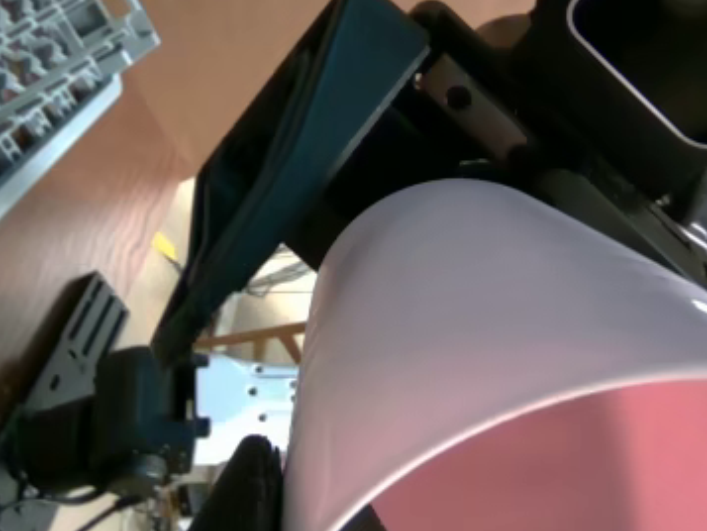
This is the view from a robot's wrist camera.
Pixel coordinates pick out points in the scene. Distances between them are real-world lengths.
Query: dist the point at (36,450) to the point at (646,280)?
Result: About 44.7cm.
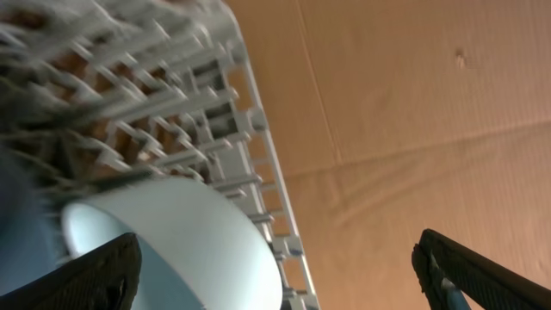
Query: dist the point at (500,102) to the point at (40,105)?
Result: About 51.1cm.
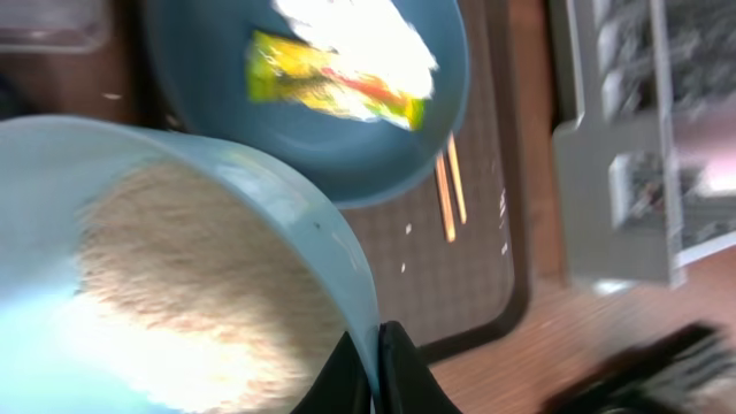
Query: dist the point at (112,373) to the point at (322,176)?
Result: About 16.9cm.
